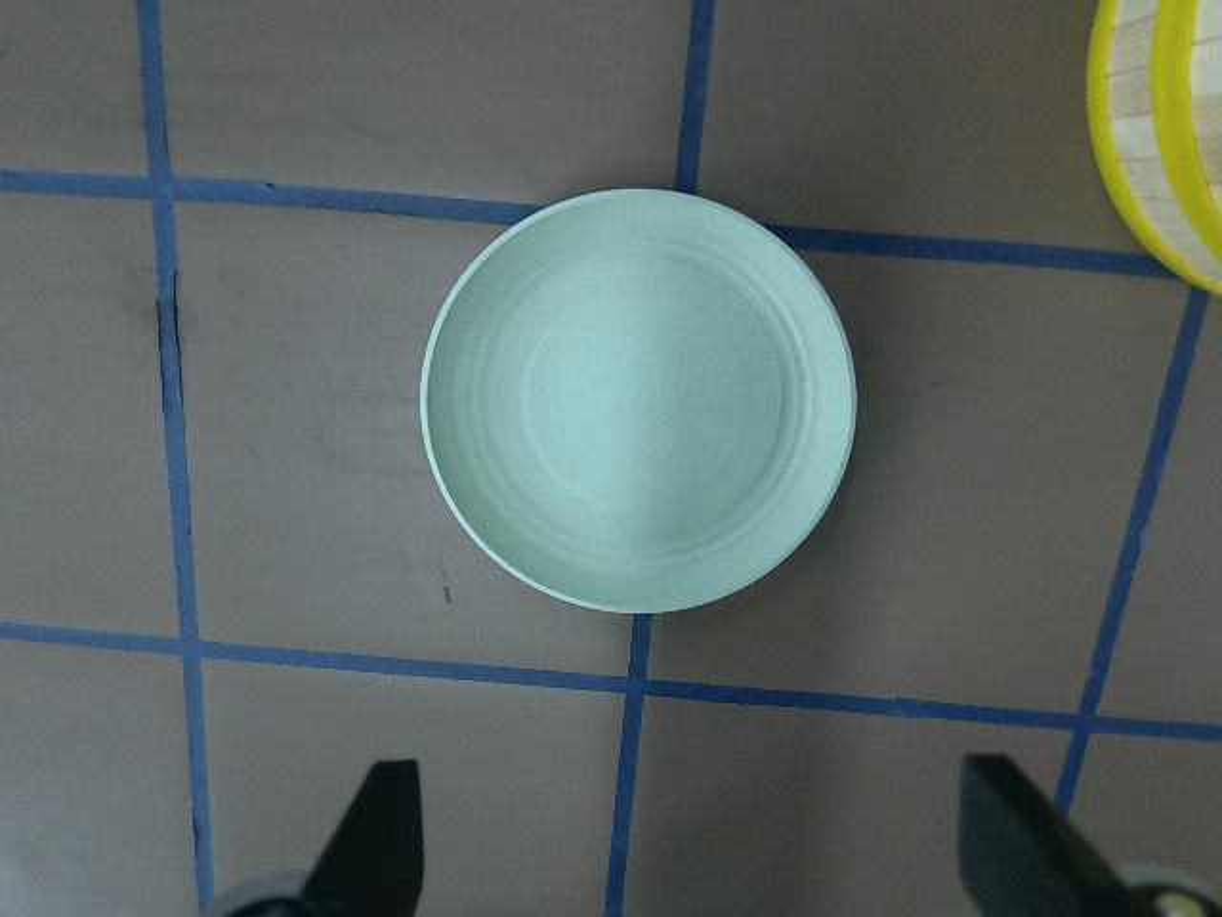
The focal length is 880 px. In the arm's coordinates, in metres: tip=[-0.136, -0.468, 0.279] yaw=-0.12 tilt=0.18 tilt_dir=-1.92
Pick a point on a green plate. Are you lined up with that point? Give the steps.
Green plate: at (638, 398)
Spot straight below the gripper: (664, 421)
Offset right in the picture ≈ -0.012 m
Offset up in the picture ≈ 0.012 m
Picture right, in the arm's axes = (cos(yaw), sin(yaw)) = (cos(-0.12), sin(-0.12)) = (0.993, -0.120)
Picture up, in the arm's axes = (-sin(yaw), cos(yaw)) = (0.120, 0.993)
Move = offset right · picture right + offset up · picture up = -0.012 · (0.993, -0.120) + 0.012 · (0.120, 0.993) = (-0.010, 0.013) m
Target = tip + move = (-0.136, -0.468) + (-0.010, 0.013) = (-0.146, -0.455) m
Length of the move = √((-0.010)² + 0.013²) = 0.016 m
Lined up (within 0.02 m)? 0.016 < 0.02, so yes
